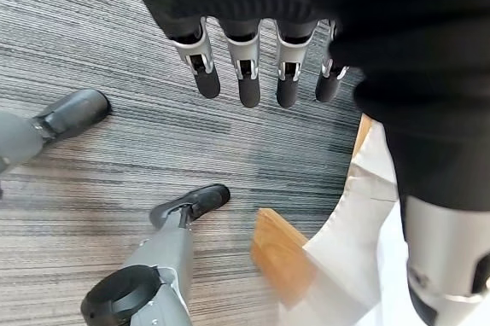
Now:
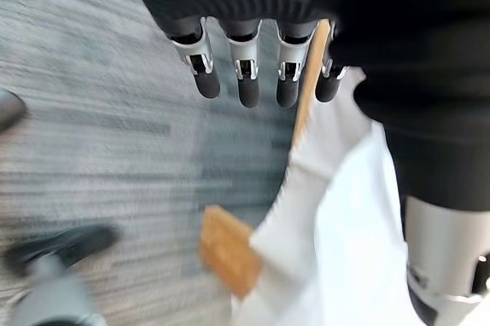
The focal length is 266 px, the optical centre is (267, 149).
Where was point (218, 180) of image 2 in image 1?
[273, 182]
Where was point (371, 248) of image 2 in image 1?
hidden
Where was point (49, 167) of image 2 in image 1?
[125, 159]
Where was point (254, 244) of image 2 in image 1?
[309, 250]
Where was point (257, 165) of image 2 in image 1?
[314, 169]
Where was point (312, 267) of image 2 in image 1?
[372, 285]
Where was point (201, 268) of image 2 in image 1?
[251, 269]
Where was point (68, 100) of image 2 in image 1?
[145, 99]
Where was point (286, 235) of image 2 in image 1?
[343, 245]
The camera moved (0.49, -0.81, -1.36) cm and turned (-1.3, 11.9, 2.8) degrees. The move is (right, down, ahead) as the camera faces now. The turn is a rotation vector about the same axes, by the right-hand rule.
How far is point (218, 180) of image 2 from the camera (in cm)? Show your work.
Match in image 1: (273, 182)
Lens distortion: small
With the camera's turn undone = (273, 182) rotated by (1.3, -11.9, -2.8) degrees = (219, 177)
Shift in y = 177 - 180 = -3 px, too small to triangulate
Depth by eye: about 68.3 cm
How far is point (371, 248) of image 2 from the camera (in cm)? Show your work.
Match in image 1: hidden, so can't triangulate
Depth by eye: about 36.3 cm
